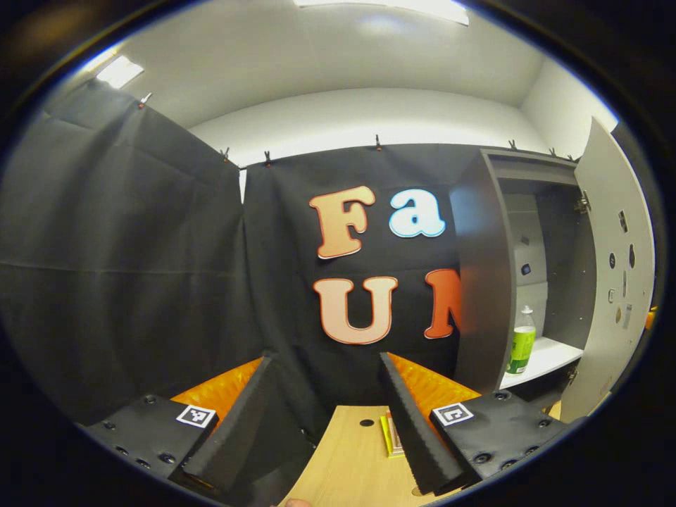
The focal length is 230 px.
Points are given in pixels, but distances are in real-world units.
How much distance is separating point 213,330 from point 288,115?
171.6 cm

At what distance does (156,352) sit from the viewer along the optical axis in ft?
1.217

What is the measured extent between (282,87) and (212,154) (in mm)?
1373

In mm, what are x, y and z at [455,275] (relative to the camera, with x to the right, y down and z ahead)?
(437, 91, 749)

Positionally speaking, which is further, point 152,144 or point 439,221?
point 439,221

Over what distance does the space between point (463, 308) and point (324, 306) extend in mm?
513

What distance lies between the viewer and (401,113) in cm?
130.6

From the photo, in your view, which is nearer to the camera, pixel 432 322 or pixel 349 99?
pixel 432 322

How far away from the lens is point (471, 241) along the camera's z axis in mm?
544

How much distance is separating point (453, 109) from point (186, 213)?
196.2 cm

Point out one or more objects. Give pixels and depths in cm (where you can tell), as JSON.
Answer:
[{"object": "green bottle", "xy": [520, 343]}, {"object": "grey cabinet", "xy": [470, 282], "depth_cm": 56.7}, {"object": "white shelf", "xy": [544, 358]}]

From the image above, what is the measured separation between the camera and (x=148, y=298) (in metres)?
0.398

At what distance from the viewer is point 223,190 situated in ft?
2.609

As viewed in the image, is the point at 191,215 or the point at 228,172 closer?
the point at 191,215

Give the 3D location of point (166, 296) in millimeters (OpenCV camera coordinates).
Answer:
(-452, 128, 460)

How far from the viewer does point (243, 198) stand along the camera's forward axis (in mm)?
930

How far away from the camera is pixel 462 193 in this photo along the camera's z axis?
0.554 meters

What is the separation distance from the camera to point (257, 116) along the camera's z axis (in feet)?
4.817
